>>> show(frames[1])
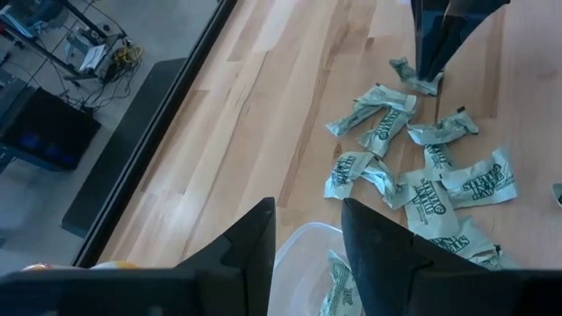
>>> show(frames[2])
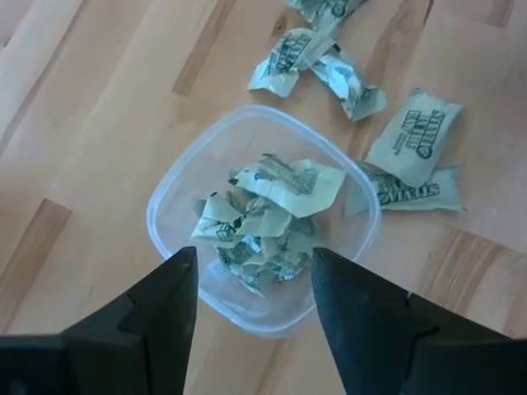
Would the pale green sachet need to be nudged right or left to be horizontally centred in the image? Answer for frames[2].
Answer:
left
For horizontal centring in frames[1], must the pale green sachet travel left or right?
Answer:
left
